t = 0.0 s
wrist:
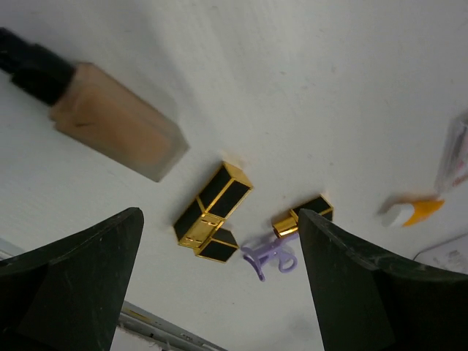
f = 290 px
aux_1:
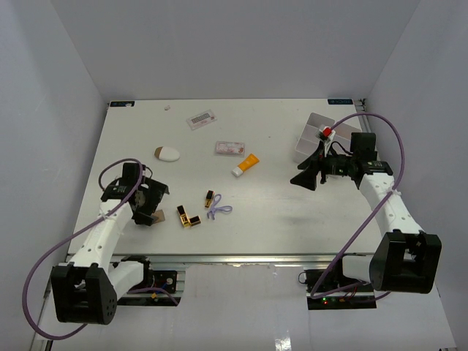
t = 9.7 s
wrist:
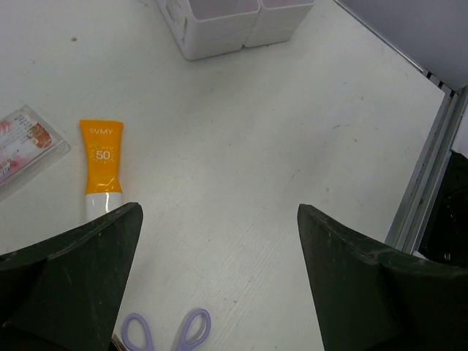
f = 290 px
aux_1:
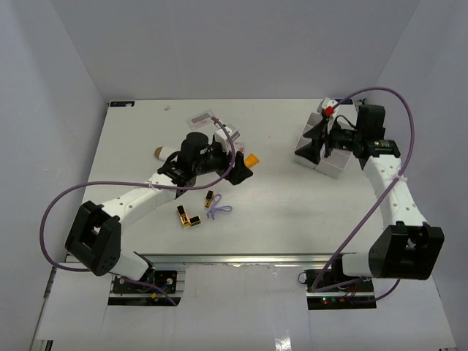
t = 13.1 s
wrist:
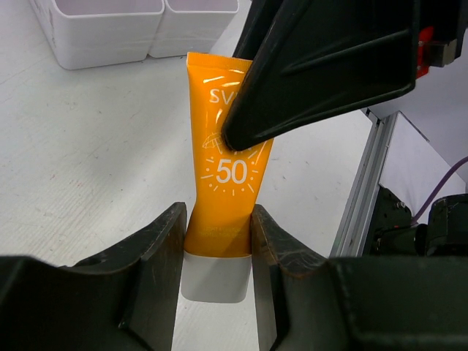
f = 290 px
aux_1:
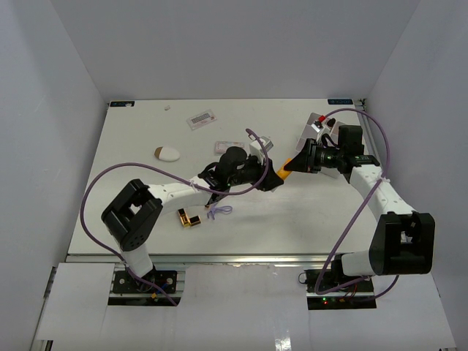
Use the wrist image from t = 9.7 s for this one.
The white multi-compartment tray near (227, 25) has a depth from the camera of 35 cm.
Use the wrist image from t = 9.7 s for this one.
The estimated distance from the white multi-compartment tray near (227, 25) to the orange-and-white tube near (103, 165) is 22 cm.
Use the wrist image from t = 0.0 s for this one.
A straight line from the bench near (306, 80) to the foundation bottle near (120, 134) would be 14 cm long.
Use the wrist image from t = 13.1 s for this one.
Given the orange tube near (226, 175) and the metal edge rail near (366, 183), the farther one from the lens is the metal edge rail.
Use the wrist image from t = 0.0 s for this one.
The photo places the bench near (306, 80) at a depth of 21 cm.
